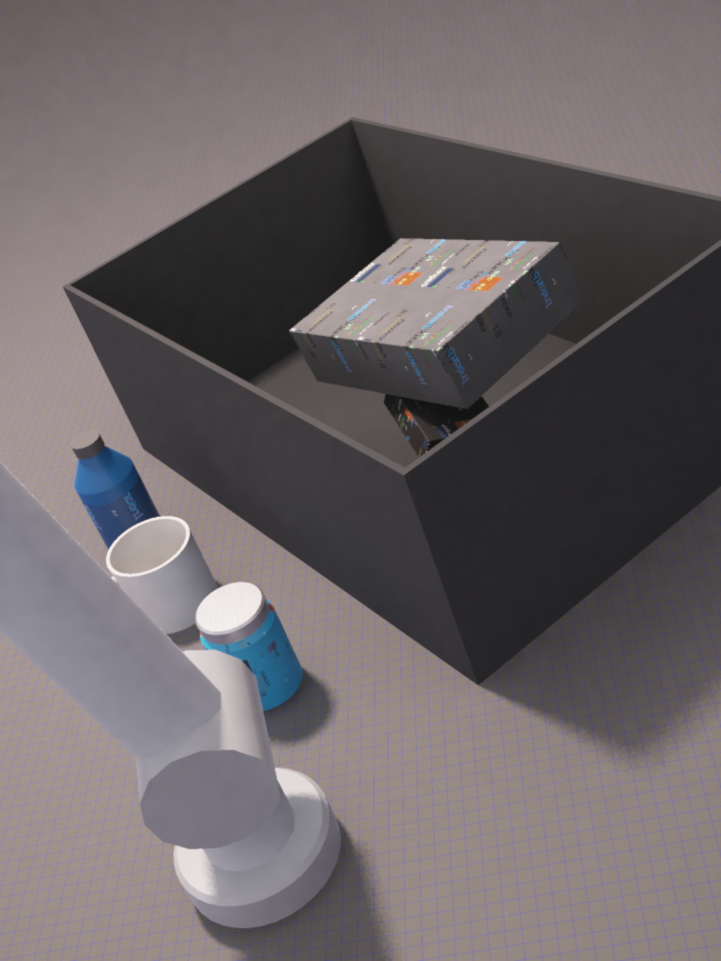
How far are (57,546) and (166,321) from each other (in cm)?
71.2

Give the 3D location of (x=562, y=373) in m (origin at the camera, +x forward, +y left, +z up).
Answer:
(0.964, -0.152, 0.081)

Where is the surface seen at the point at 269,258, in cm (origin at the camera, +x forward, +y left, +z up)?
(148.2, 10.5, 25.7)

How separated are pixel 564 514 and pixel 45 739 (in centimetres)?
50.0

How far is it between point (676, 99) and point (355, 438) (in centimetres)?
79.2

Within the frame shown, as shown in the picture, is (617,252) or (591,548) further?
(617,252)

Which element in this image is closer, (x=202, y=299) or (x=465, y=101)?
(x=202, y=299)

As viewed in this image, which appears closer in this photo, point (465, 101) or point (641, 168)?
point (641, 168)

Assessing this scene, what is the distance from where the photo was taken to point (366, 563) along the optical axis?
3.535ft

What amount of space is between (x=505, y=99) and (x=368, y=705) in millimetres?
1227

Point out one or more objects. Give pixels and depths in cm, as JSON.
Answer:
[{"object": "mug", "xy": [168, 582], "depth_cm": 116.6}, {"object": "jar", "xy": [251, 638], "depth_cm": 103.2}]

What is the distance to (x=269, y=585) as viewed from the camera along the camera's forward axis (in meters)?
1.211

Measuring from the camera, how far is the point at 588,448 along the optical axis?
3.312 ft

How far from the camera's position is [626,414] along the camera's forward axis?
102.3cm

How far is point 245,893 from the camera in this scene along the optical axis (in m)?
0.892

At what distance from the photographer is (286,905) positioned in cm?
89.9

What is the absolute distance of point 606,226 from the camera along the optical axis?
1.218 metres

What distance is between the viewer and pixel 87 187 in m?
2.232
